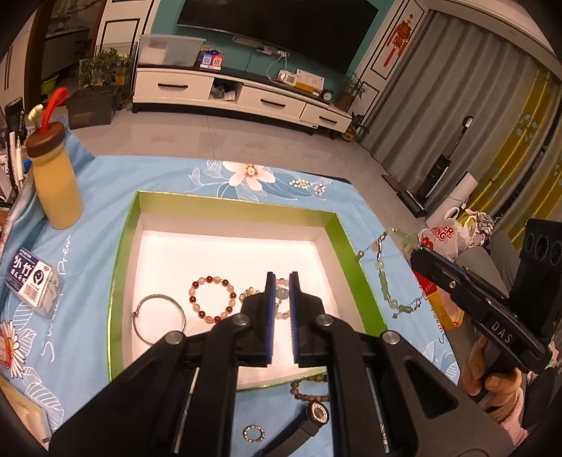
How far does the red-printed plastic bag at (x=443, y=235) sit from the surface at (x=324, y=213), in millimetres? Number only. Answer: 1015
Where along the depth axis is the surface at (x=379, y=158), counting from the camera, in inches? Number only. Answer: 94.0
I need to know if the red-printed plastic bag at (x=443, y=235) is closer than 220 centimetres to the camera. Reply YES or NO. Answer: YES
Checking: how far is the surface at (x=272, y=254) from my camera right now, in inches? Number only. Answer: 12.5
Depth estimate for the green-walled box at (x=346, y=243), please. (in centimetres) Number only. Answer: 29.2
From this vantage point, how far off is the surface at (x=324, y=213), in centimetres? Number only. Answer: 31.4
